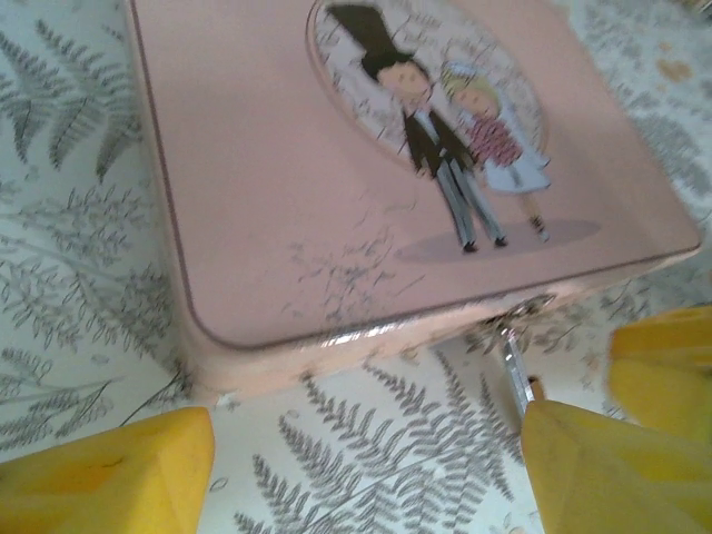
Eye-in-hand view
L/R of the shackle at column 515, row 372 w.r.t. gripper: right
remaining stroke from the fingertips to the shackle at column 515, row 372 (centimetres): 12.1
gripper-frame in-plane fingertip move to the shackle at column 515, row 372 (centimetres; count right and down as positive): [8.4, 8.5]
